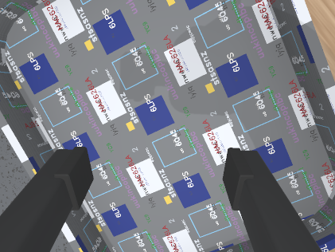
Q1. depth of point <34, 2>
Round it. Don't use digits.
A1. eighteen centimetres

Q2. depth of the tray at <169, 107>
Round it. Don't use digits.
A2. eighteen centimetres

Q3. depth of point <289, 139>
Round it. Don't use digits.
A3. eighteen centimetres

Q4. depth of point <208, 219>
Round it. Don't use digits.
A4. twenty centimetres

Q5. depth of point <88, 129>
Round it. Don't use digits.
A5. twenty centimetres

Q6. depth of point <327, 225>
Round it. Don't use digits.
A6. seventeen centimetres

